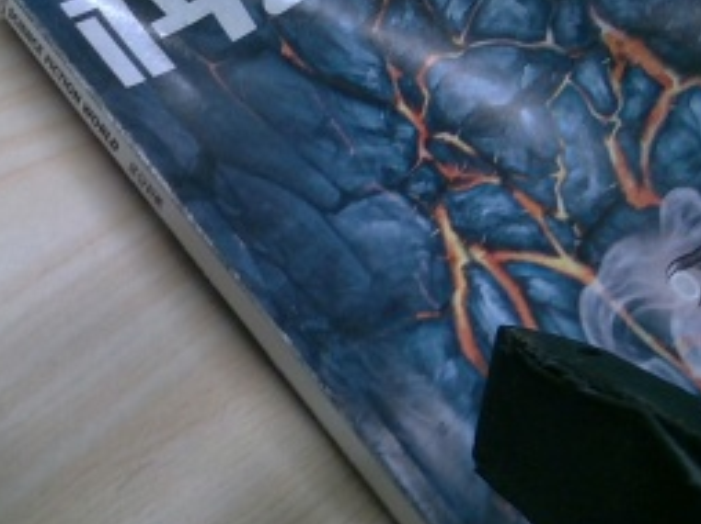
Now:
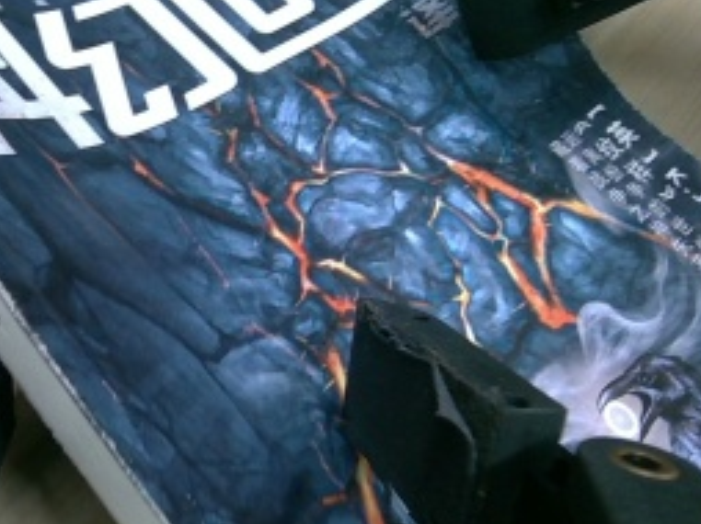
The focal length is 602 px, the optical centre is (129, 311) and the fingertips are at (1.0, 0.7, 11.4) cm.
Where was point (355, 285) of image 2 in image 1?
[464, 157]
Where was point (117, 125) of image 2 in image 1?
[271, 3]
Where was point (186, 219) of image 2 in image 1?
[321, 95]
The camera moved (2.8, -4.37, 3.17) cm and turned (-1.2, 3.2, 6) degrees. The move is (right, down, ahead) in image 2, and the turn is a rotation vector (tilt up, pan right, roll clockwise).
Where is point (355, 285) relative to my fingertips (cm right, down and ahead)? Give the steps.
In image 1: (464, 157)
Lens distortion: small
Corrected for the turn = (464, 157) rotated by (1.2, -3.2, -6) degrees = (405, 116)
Parallax in y = 116 - 285 = -169 px
Pixels from centre = 116 - 311 = -195 px
Depth = (focal length · move down - pixels from centre · move ahead) / parallax = (602 · (-4.37) - (-195) · 3.17) / (-169) = (-2630.74 - (-618.15)) / (-169) = -2012.59 / (-169) = 11.9 cm
Right of the camera = (x - centre x) · depth / focal length = (355 - 129) · 11.9 / 602 = 4.5 cm
Down from the camera = (y - centre y) · depth / focal length = (285 - 311) · 11.9 / 602 = -0.5 cm
Offset = (right, down, depth) - fingertips = (4.5, -0.5, 11.9) - (1.0, 0.7, 11.4) = (3.5, -1.2, 0.5) cm
Would the fingertips close on that exact spot? maybe
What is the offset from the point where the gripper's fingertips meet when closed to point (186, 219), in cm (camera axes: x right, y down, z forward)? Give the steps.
In image 1: (321, 95)
Lens distortion: small
Corrected for the turn = (321, 95) rotated by (1.2, -3.2, -6) degrees = (262, 67)
Parallax in y = 67 - 219 = -152 px
Pixels from centre = 67 - 311 = -244 px
Depth = (focal length · move down - pixels from centre · move ahead) / parallax = (602 · (-4.37) - (-244) · 3.17) / (-152) = (-2630.74 - (-773.48)) / (-152) = -1857.26 / (-152) = 12.2 cm
Right of the camera = (x - centre x) · depth / focal length = (186 - 129) · 12.2 / 602 = 1.2 cm
Down from the camera = (y - centre y) · depth / focal length = (219 - 311) · 12.2 / 602 = -1.9 cm
Offset = (right, down, depth) - fingertips = (1.2, -1.9, 12.2) - (1.0, 0.7, 11.4) = (0.2, -2.6, 0.8) cm
Would the fingertips close on that exact spot? no
